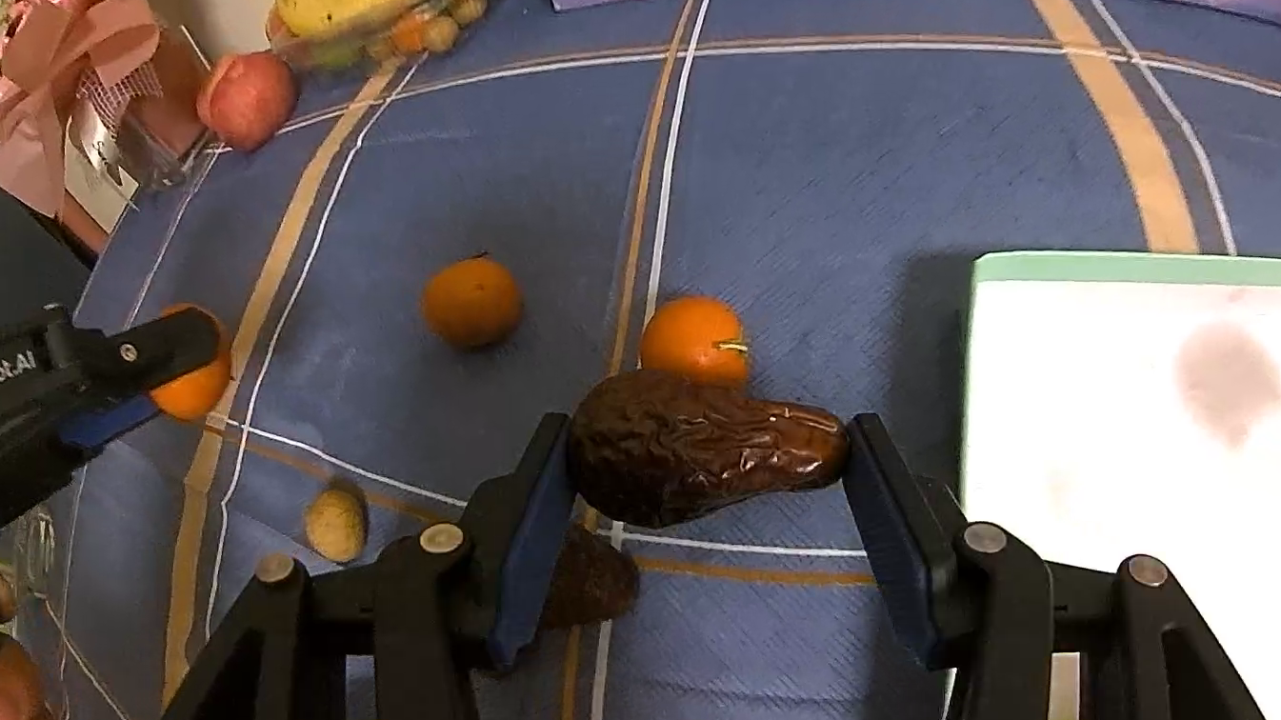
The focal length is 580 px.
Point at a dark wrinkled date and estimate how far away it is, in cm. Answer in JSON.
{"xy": [663, 449], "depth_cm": 10.1}
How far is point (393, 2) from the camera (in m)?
0.31
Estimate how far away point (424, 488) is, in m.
0.18
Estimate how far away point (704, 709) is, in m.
0.13
